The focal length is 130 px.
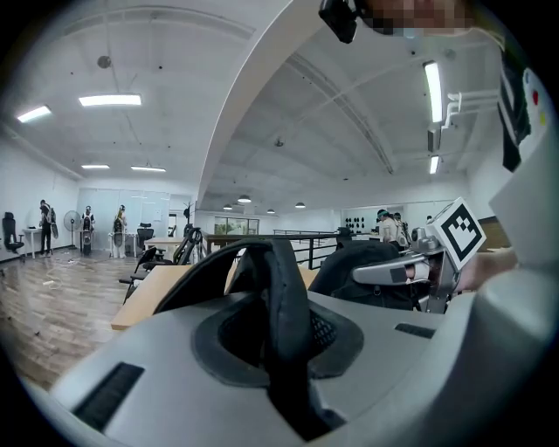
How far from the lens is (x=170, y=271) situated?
85.8cm

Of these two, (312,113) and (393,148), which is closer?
(312,113)

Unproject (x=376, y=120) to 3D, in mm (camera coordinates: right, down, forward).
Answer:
(2205, -2361, 2125)

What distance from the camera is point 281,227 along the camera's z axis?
7.108 m

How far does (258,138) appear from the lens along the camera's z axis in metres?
3.522

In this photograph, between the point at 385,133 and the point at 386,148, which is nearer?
the point at 385,133

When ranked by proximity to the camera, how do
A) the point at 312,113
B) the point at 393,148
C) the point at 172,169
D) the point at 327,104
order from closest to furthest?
the point at 327,104, the point at 312,113, the point at 393,148, the point at 172,169

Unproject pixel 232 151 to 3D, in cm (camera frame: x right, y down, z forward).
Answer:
(-161.6, -251.9, 412.6)

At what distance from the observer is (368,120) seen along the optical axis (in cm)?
219.4

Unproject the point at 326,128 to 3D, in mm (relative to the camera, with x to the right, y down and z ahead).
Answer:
(1265, -2549, 2980)

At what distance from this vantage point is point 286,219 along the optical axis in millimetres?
7115

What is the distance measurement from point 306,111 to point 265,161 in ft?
9.066

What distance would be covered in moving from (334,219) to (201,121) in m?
6.690

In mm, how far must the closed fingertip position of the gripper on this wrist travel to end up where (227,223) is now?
7363

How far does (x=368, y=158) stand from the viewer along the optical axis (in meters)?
4.068

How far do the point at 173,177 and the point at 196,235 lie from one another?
5.319 m

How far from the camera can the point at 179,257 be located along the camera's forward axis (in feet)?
6.687

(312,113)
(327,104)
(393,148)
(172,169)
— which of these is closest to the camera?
(327,104)

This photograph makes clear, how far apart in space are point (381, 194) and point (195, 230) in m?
7.038

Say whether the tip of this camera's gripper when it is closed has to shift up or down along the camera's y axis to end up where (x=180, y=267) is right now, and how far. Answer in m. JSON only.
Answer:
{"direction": "down", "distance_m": 0.338}

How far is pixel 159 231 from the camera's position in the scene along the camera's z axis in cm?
409.1

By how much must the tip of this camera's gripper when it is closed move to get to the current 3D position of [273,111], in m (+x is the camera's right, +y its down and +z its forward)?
(-0.129, -2.640, 2.380)

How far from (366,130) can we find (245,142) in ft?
11.294

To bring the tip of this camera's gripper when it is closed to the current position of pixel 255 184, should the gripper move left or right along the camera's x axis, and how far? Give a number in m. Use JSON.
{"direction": "left", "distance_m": 1.198}

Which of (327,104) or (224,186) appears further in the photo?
(224,186)

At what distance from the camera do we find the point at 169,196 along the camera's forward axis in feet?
14.422

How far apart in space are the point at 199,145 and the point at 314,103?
3639 mm
